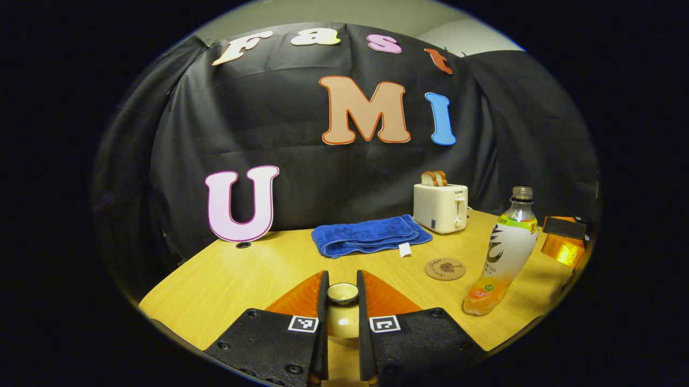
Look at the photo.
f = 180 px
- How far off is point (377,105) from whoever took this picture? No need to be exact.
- approx. 54 cm
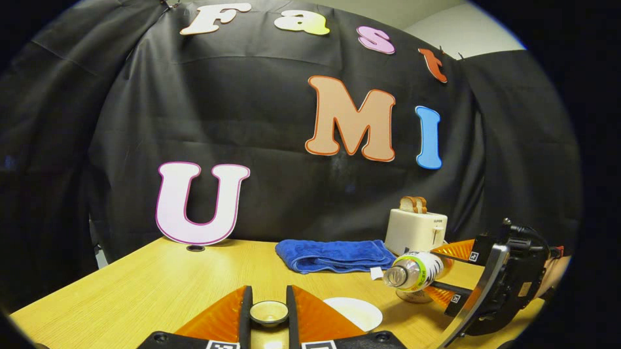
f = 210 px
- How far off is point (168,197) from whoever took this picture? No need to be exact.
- approx. 52 cm
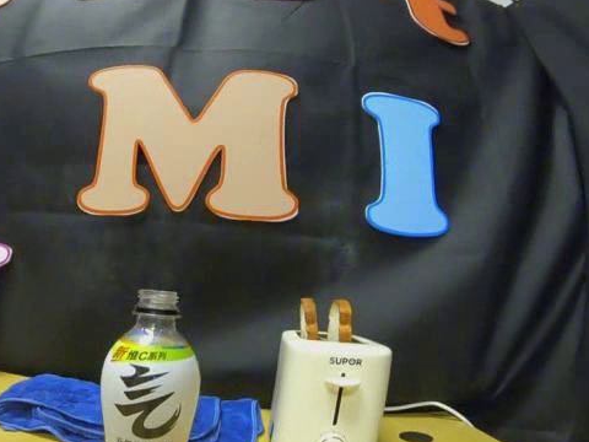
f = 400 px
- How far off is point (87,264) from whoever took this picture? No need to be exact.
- approx. 58 cm
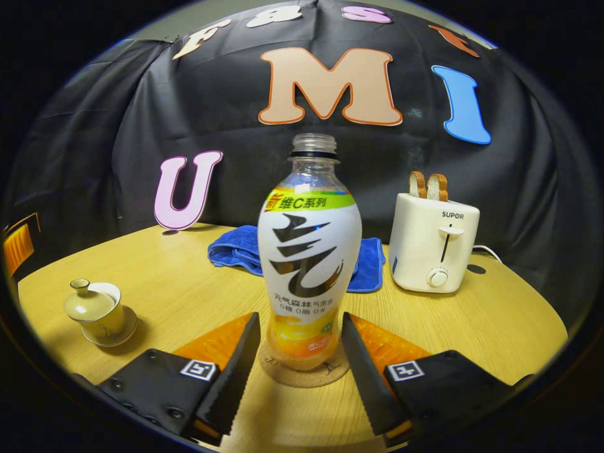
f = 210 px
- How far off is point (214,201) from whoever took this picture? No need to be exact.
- approx. 59 cm
